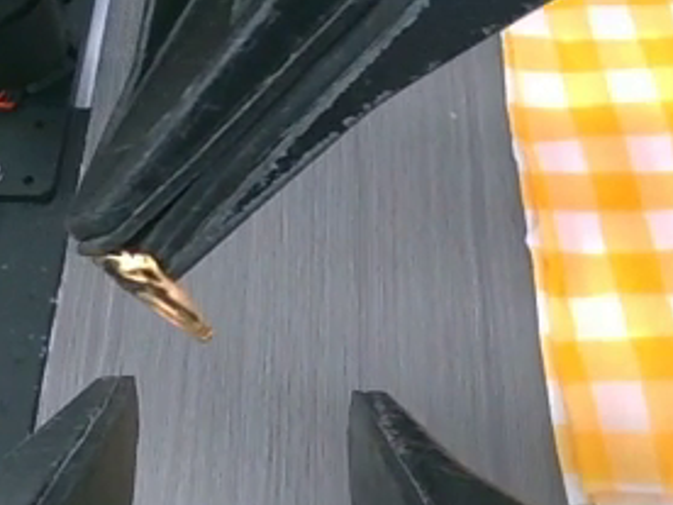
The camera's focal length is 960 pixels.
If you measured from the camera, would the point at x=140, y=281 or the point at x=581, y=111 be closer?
point at x=140, y=281
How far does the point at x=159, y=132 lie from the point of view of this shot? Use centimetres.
12.8
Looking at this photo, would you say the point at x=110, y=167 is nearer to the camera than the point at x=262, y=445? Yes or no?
Yes.
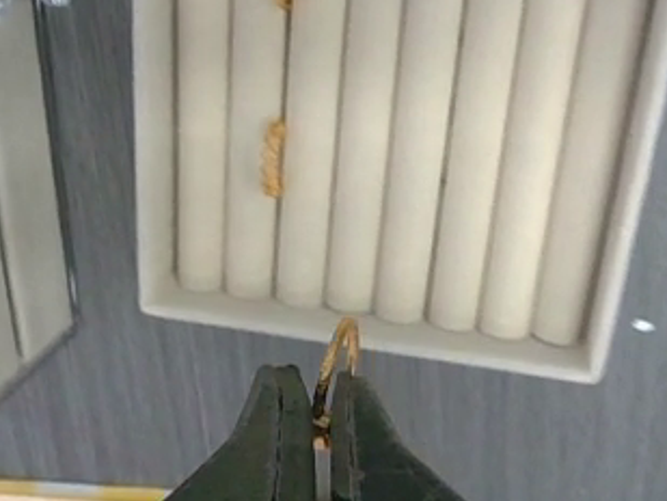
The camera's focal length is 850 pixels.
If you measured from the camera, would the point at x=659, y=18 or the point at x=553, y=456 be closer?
point at x=659, y=18
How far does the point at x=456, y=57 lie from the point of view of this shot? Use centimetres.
22.1
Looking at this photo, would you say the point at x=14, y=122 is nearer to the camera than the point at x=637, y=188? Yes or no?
No.
